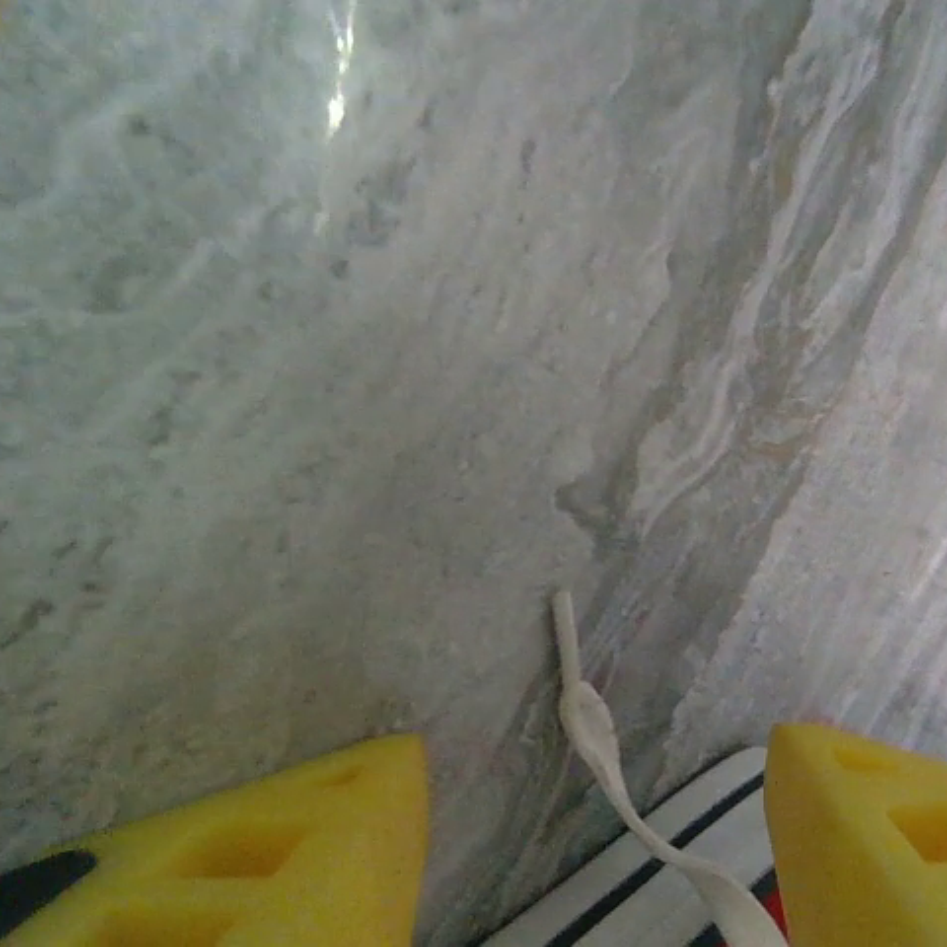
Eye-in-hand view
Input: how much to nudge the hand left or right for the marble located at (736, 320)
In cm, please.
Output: 2.0 centimeters right.
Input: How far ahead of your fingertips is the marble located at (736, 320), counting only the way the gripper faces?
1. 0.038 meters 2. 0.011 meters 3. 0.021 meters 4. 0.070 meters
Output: 1
